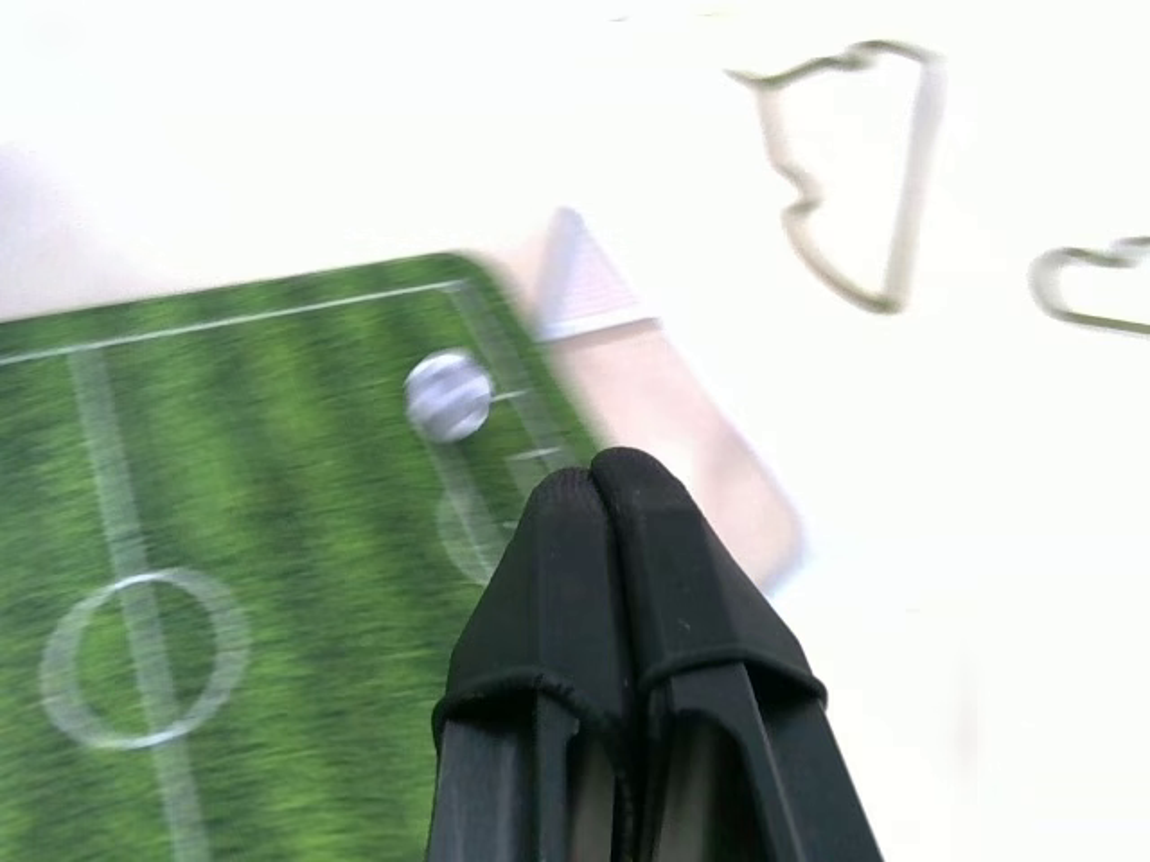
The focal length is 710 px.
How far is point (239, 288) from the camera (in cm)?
21.5
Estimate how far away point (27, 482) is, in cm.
16.6
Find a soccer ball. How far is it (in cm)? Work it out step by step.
Position in the image: (450, 387)
Opposite edges: (416, 428), (479, 365)
Size in the image = √((479 - 416)² + (428 - 365)²) = 89 px
Physical size ≈ 2.5 cm
Distance from the camera = focal length · physical size / size in the image = 710 · 2.5 / 89 = 19.9 cm
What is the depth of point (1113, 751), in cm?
18.0
